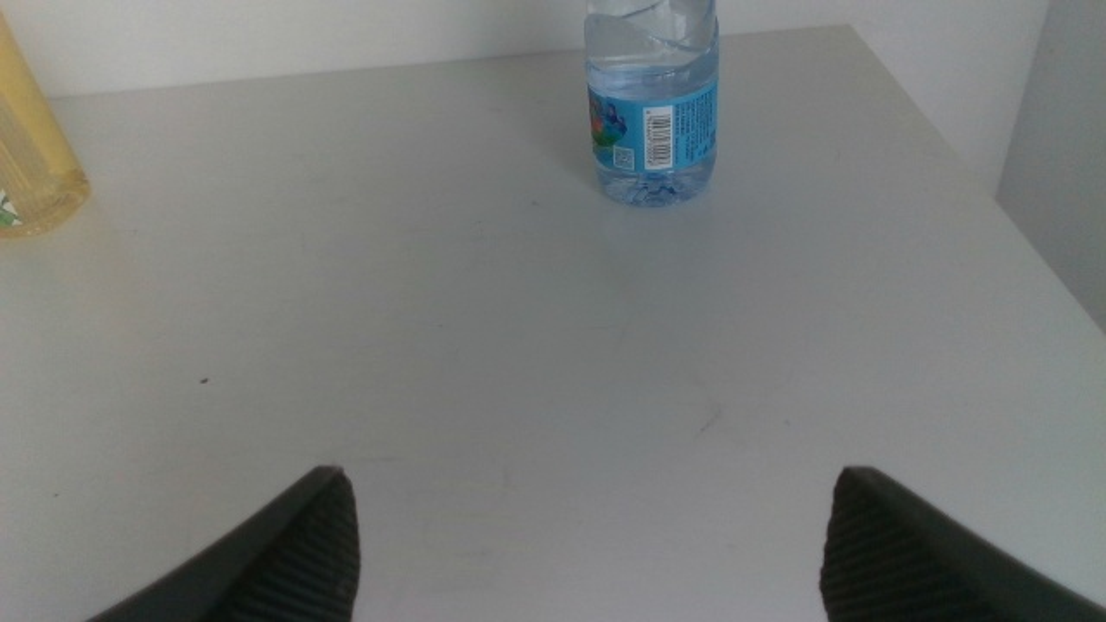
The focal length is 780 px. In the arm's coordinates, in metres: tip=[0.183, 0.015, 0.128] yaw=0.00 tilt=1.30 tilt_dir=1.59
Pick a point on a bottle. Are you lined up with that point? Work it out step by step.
Bottle: at (650, 37)
Spot straight below the gripper: below the image
Error right in the image ~ 0.035 m
Error up in the image ~ 0.288 m
Image right, in the arm's axes = (cos(yaw), sin(yaw)) = (cos(0.00), sin(0.00)) = (1.000, 0.000)
Image up, in the arm's axes = (-sin(yaw), cos(yaw)) = (0.000, 1.000)
Move = error right * image right + error up * image up = 0.035 * (1.000, 0.000) + 0.288 * (0.000, 1.000) = (0.035, 0.288) m
Goal = tip + move = (0.183, 0.015) + (0.035, 0.288) = (0.218, 0.303) m
Distance to move = sqrt(0.035**2 + 0.288**2) = 0.290 m
Lined up (within 0.02 m)? 0.290 >= 0.02, so no
